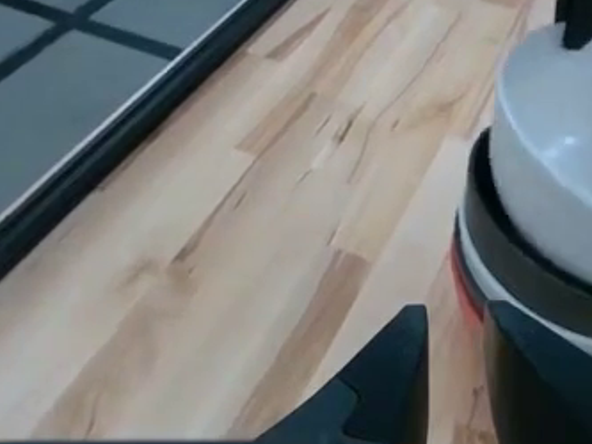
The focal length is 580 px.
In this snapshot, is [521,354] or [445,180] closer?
[521,354]

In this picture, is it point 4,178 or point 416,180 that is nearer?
point 416,180

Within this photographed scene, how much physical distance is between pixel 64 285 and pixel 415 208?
252 mm

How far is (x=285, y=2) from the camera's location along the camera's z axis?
628mm

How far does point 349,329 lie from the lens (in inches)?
14.88

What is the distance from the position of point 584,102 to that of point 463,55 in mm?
287

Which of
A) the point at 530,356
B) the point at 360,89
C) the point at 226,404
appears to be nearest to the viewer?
the point at 530,356

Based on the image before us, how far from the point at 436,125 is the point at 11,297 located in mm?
345

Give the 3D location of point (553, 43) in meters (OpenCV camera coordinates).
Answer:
(0.128, -0.090, 0.270)

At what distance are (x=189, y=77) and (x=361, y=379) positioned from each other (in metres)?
0.50

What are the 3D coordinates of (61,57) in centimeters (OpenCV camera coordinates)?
(-76.1, -54.5, 207.2)

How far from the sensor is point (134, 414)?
0.36 meters

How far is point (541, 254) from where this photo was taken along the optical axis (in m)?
0.23

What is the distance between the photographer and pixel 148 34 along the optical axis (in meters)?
2.12

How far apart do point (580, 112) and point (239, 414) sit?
0.26 m

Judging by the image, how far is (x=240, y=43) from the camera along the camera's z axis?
1.914ft

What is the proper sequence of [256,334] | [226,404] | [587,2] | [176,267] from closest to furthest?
[587,2] → [226,404] → [256,334] → [176,267]

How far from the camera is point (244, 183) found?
46.8 centimetres

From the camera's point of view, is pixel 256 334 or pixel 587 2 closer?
pixel 587 2

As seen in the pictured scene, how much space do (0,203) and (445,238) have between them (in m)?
1.53

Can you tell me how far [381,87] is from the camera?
528 mm

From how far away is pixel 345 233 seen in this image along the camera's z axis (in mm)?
427

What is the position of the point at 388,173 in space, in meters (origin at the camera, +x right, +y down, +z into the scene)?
(0.075, -0.040, 0.461)
